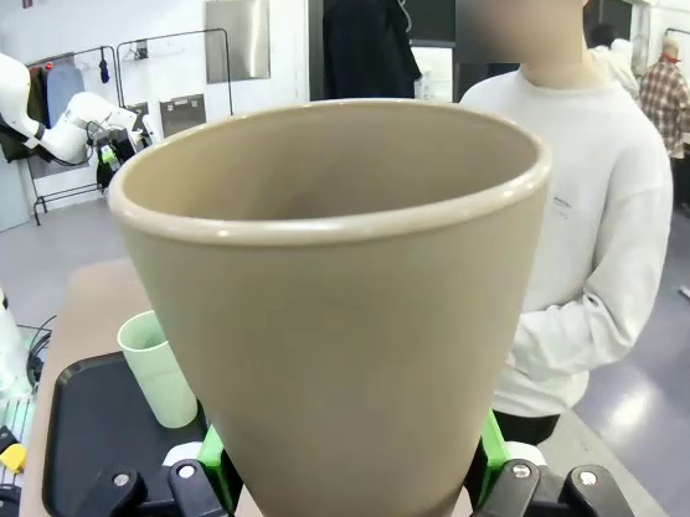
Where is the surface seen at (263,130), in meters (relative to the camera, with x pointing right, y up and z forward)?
(-0.020, 0.032, 0.109)

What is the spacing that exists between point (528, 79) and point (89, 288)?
0.99 m

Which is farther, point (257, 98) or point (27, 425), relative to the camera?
point (257, 98)

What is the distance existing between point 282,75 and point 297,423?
4404 mm

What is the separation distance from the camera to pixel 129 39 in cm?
335.6

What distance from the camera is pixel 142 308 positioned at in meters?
0.86

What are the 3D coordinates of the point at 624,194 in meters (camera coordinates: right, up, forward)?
(0.367, 0.089, 0.505)

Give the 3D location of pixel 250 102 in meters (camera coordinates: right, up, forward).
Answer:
(-0.901, 1.495, 4.023)

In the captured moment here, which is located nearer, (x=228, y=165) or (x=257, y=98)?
(x=228, y=165)

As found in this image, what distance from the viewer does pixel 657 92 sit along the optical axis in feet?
8.39

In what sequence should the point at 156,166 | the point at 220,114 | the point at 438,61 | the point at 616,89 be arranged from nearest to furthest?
1. the point at 156,166
2. the point at 616,89
3. the point at 438,61
4. the point at 220,114

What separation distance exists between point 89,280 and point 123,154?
0.32m

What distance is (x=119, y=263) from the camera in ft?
3.37

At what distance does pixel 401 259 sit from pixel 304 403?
0.03 meters

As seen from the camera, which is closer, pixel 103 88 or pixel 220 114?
pixel 103 88

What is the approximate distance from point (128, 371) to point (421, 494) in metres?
0.73

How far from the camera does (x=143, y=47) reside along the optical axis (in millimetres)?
3408

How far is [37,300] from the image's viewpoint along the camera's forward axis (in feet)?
8.14

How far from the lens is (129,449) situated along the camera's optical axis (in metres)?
0.55

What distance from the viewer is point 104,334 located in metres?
0.78

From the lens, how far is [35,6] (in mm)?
2850

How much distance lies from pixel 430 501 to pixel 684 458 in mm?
2086

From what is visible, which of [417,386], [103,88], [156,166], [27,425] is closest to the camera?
[417,386]
